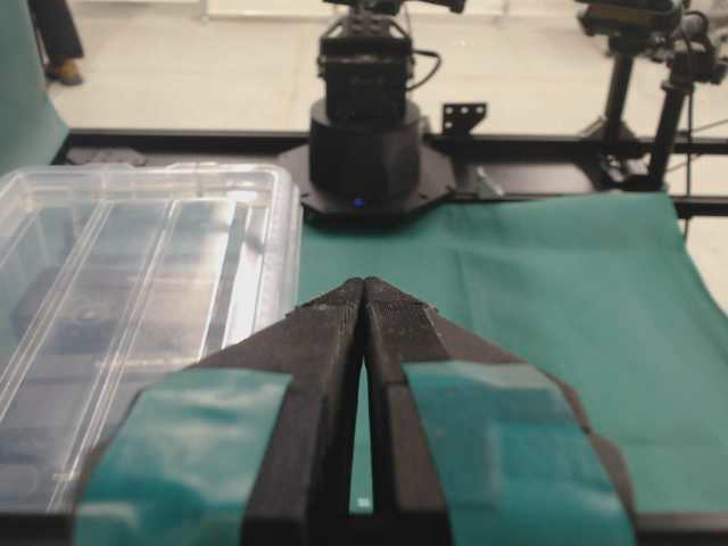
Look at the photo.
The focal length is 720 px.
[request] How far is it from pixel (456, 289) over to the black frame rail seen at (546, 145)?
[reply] 24.6 cm.
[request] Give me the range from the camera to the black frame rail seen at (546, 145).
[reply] 70.9 cm.
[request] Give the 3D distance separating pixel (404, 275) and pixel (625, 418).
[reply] 19.0 cm.
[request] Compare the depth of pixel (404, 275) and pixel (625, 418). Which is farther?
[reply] Pixel (404, 275).
